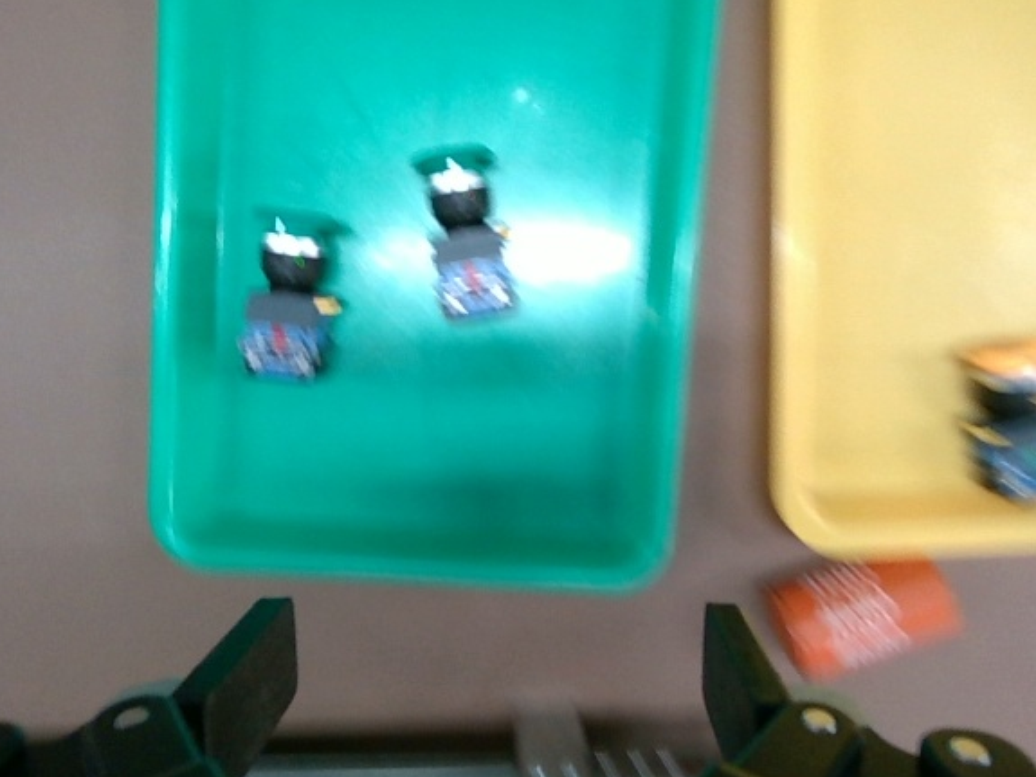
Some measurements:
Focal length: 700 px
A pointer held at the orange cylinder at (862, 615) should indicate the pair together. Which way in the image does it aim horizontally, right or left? right
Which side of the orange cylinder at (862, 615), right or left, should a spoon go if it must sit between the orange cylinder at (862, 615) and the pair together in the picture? right
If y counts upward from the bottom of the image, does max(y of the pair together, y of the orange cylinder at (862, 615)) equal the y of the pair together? yes
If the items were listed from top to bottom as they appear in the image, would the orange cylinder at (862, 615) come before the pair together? no
